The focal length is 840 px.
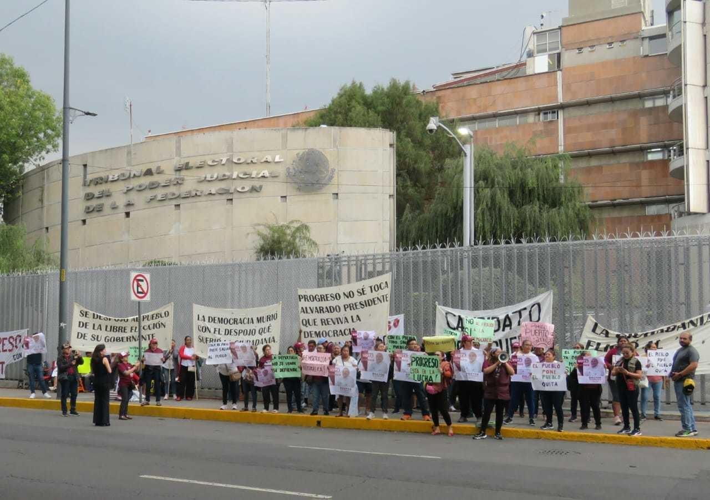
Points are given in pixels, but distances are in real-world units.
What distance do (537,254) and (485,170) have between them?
870 inches

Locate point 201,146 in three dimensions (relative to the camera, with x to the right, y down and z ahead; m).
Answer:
(-7.80, -5.25, 42.38)

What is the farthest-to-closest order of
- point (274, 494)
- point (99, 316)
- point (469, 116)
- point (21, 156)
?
1. point (469, 116)
2. point (21, 156)
3. point (99, 316)
4. point (274, 494)

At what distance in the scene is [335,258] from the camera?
2033 cm

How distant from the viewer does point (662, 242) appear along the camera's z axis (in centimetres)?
1620

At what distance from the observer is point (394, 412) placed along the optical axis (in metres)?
17.8

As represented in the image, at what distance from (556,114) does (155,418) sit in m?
44.4

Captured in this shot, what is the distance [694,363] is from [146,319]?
45.8ft

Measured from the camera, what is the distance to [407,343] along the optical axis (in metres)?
17.3

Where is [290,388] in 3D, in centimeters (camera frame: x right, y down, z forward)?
(-140, 304, 1833)

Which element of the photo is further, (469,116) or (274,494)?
(469,116)

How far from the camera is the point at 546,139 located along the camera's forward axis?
188 ft

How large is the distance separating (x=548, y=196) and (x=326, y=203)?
1072cm

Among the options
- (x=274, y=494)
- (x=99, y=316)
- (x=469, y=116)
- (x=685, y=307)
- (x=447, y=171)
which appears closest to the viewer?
(x=274, y=494)

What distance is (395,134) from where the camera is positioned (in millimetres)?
43188

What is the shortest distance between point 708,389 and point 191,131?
6261 centimetres

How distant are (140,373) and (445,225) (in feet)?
72.2

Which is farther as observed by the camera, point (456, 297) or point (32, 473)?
point (456, 297)

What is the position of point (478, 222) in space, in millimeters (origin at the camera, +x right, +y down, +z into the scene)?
(5570, -1227, 37750)

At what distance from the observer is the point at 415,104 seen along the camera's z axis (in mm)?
50719

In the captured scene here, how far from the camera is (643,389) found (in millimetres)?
15648

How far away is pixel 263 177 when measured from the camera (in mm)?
41812

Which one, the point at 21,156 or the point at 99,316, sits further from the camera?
the point at 21,156
